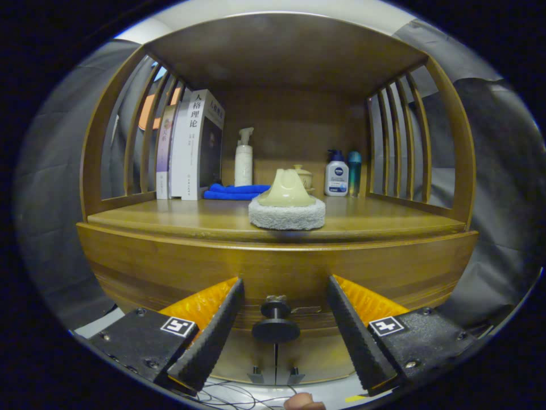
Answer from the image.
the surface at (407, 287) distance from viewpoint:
0.135 metres.
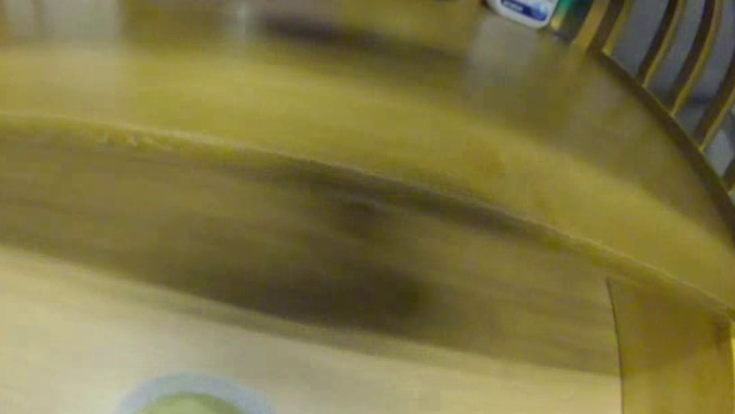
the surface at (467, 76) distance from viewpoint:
0.196 metres.
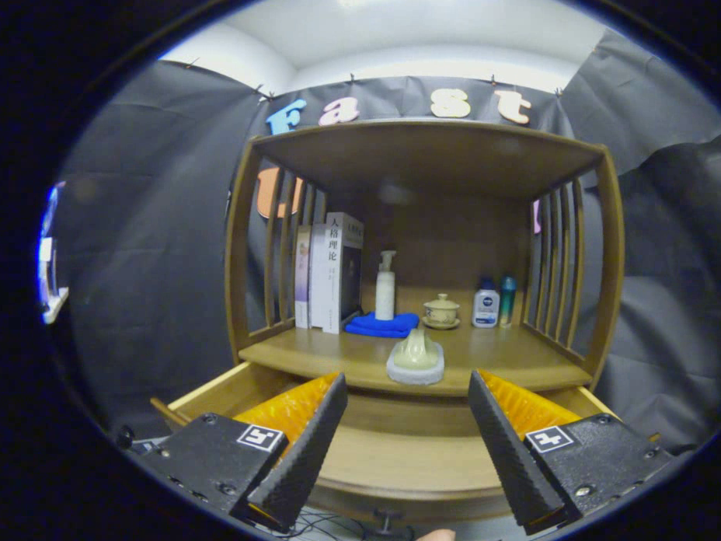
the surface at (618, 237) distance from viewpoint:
0.186 metres.
